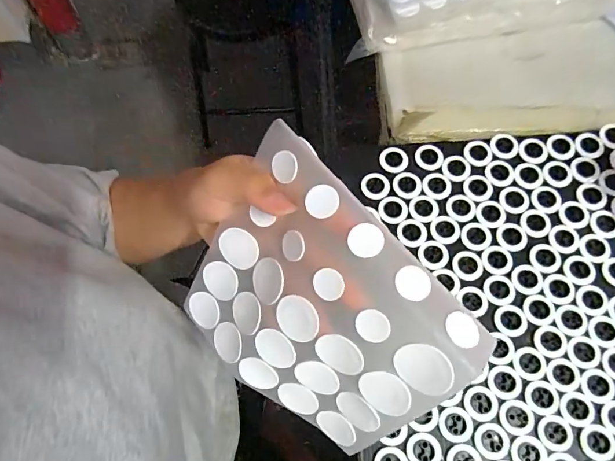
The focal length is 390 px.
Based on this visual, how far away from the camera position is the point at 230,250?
0.25 meters

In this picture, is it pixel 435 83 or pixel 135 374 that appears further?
pixel 435 83

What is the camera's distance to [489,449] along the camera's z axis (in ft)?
1.06

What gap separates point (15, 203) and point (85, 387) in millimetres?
127

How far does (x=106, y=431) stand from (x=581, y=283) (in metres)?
0.42

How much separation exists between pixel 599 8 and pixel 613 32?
0.113ft

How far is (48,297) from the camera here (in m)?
0.23

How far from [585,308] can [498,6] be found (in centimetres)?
32.3

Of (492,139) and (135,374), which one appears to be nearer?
(135,374)

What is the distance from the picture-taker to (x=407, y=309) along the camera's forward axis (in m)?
0.19

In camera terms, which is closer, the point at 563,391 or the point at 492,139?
the point at 563,391

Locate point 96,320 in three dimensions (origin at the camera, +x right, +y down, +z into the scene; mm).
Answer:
(-144, 62, 249)

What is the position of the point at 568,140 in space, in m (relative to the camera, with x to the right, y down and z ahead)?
(0.265, -0.089, 0.434)

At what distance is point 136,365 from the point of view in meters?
0.27

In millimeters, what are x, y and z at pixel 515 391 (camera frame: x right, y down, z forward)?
(179, 141, 343)

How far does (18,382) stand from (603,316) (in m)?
0.46

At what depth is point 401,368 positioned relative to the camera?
7.71 inches

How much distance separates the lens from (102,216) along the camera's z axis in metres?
0.34

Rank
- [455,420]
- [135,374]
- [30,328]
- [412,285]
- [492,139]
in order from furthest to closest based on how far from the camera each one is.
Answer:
[492,139] > [455,420] > [135,374] > [30,328] > [412,285]

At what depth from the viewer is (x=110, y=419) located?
0.24m

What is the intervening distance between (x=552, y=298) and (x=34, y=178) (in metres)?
0.44

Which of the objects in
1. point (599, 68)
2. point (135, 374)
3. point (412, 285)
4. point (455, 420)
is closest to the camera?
point (412, 285)

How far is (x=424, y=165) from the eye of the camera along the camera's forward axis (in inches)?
16.40
